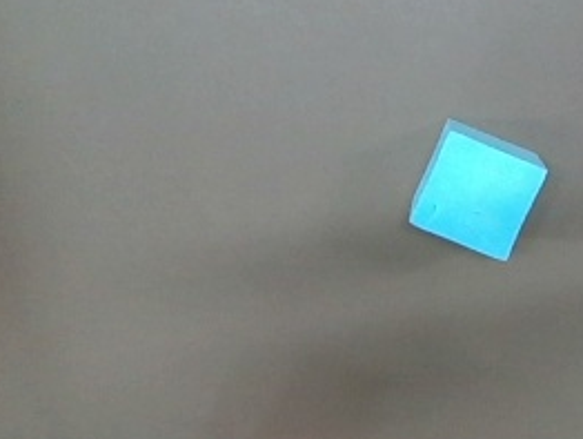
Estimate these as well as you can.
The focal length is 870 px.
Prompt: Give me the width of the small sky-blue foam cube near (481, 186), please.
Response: 62 mm

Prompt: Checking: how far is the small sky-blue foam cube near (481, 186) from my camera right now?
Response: 492 mm

